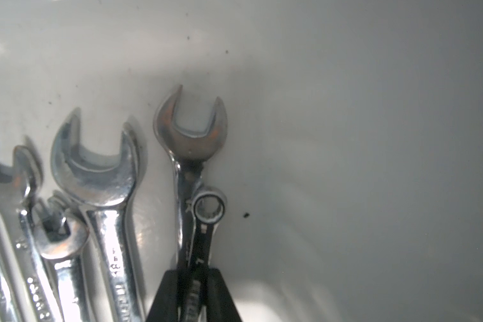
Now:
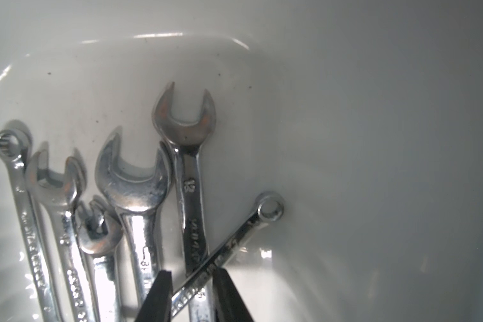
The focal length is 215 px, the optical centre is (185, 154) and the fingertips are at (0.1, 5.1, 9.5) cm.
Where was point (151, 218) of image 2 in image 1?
[120, 212]
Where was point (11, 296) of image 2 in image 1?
out of view
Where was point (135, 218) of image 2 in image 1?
[101, 214]
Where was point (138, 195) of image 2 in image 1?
[103, 187]
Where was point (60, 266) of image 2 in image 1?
[19, 273]
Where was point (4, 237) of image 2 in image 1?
out of view
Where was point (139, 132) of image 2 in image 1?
[100, 113]
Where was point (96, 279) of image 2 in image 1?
[60, 287]
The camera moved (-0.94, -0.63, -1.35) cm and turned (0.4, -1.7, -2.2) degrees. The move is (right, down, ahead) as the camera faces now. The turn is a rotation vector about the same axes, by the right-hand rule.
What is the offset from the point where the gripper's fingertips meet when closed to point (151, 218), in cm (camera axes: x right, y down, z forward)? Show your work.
In image 1: (120, 212)
Lens distortion: small
Without the rotation = (120, 212) rotated by (-0.4, 1.7, 2.2) degrees = (125, 211)
Disparity in x = 125 − 151 = -26 px
Pixels from centre = 125 − 185 = -60 px
Depth = (focal length × move right − pixels from centre × move ahead) / disparity = (215 × (-0.94) − (-60) × (-1.35)) / (-26) = (-202.1 − 81) / (-26) = -283.1 / (-26) = 10.9 cm
Right of the camera ≈ -1.8 cm
Down from the camera ≈ 3.0 cm
Offset = (right, down, depth) − fingertips = (-1.8, 3.0, 10.9) − (0.1, 5.1, 9.5) = (-1.9, -2.1, 1.4) cm
Between the fingers? no
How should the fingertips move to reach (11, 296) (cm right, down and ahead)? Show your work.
In image 1: out of view, so can't triangulate
Depth by eye ≈ 11.6 cm
Right of the camera ≈ -9.4 cm
Down from the camera ≈ 7.2 cm
Offset = (right, down, depth) − fingertips = (-9.4, 7.2, 11.6) − (0.1, 5.1, 9.5) = (-9.5, 2.1, 2.1) cm
Between the fingers? no
